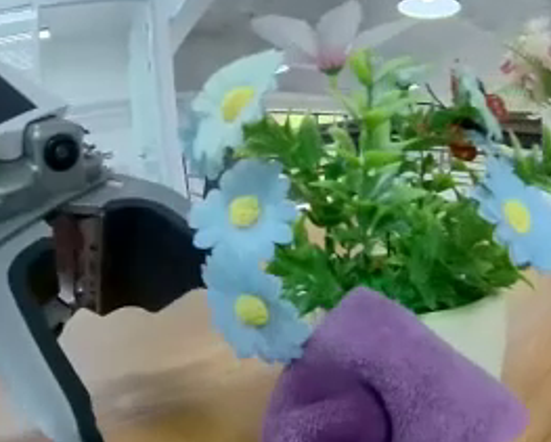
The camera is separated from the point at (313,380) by 0.095 m.
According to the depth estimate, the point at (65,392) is 0.079 m from the camera.
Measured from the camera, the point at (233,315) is 0.098 m away.
